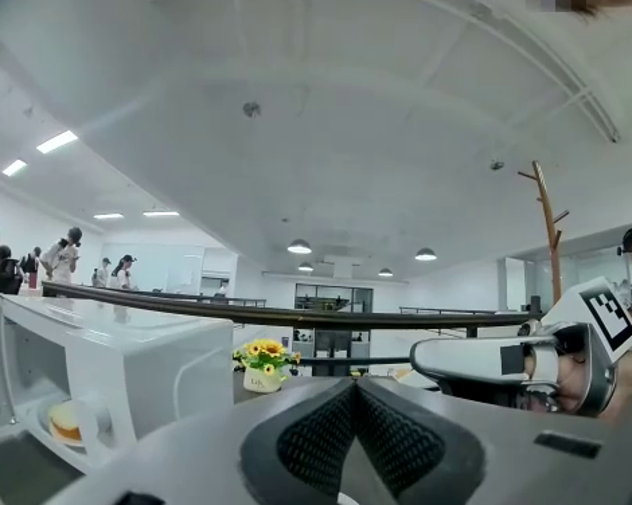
Is the camera more than 1.5 meters away from the spot at pixel [344, 105]? yes
Could you estimate how far the spot at pixel [217, 181] is from the camera? 3.19 meters
Tell me the distance from the viewpoint to the spot at pixel [183, 196]. 2.59 meters
what depth is the spot at pixel [510, 218] at 2.88 meters
Give me the range from the camera to the spot at pixel [381, 157]. 3.07 meters
Say the depth of the spot at pixel [254, 139]. 2.98 meters
